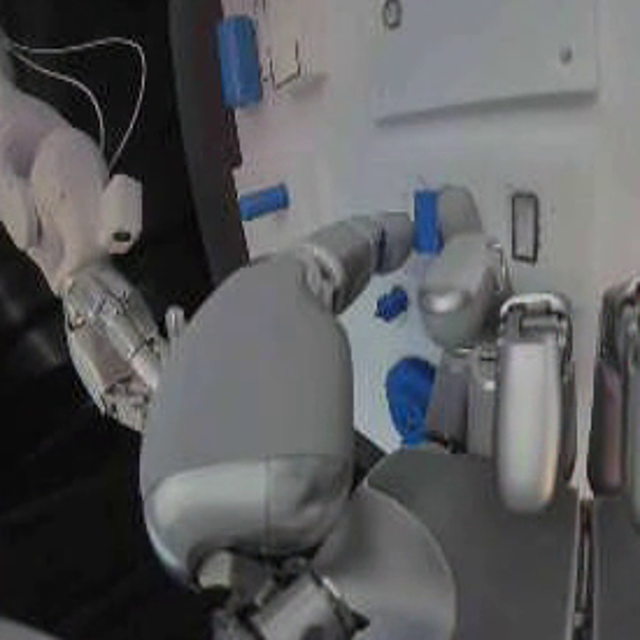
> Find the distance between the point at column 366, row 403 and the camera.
about 0.286 m
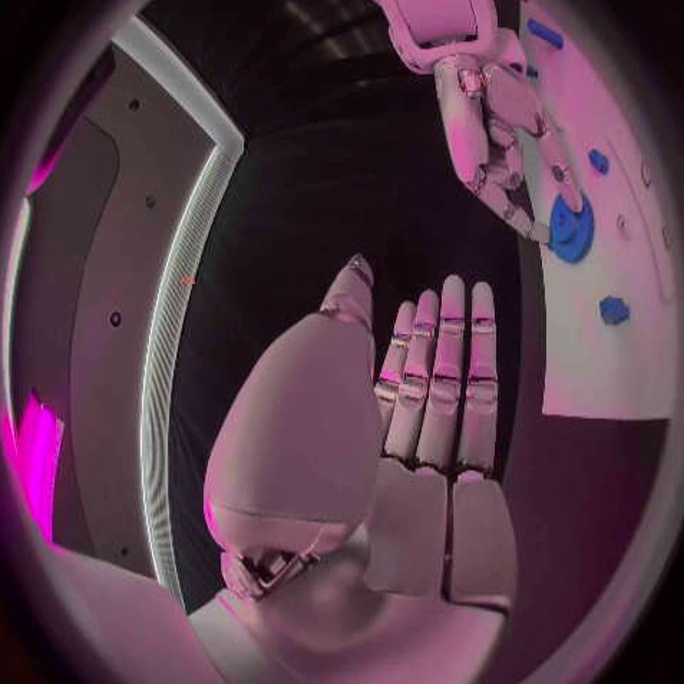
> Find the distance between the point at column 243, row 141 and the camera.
about 1.291 m
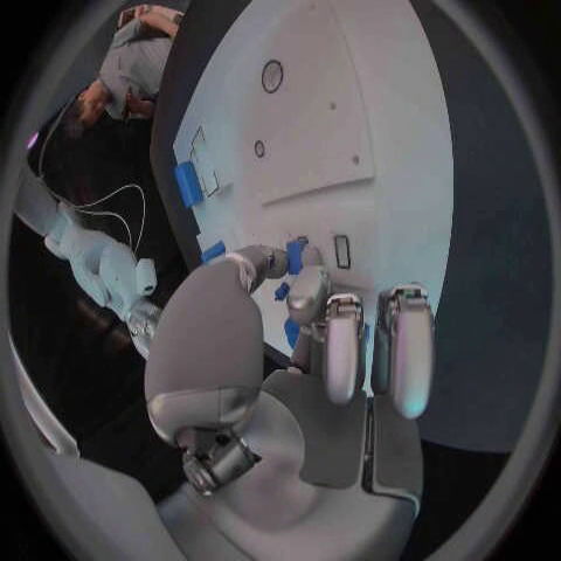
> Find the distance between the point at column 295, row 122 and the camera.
about 0.093 m
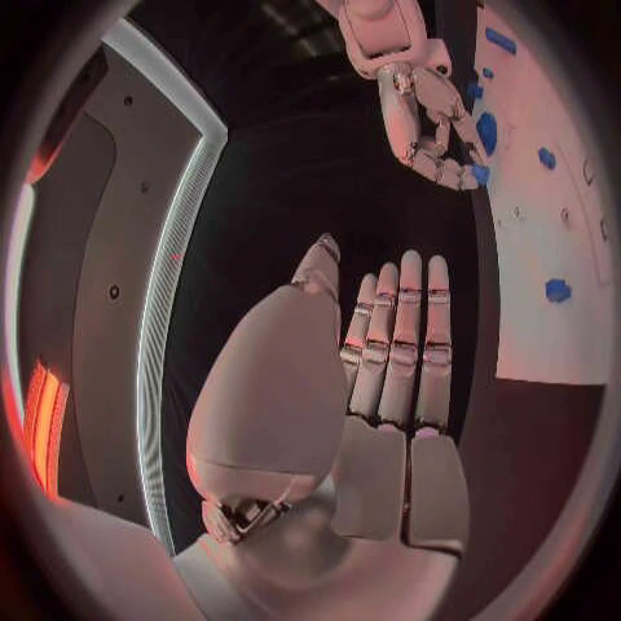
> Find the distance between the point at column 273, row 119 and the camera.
about 1.207 m
